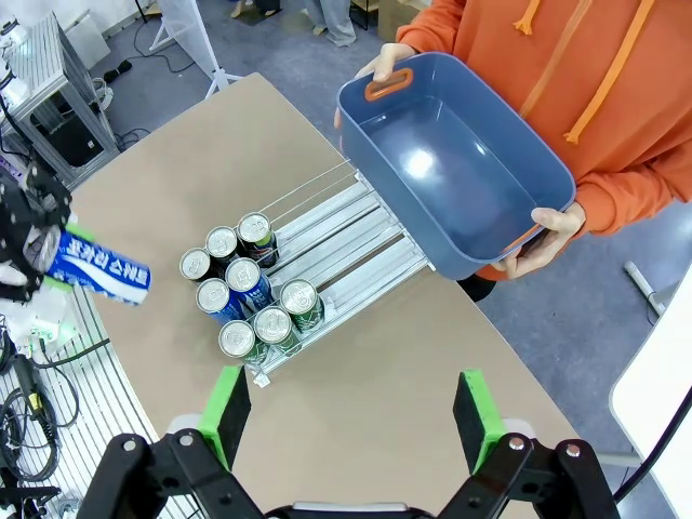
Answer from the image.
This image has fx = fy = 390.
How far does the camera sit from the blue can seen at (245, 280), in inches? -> 21.3
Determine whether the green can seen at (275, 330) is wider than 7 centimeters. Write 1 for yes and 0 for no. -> 0
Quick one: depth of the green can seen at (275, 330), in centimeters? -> 51.5
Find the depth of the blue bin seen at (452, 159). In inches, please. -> 21.3
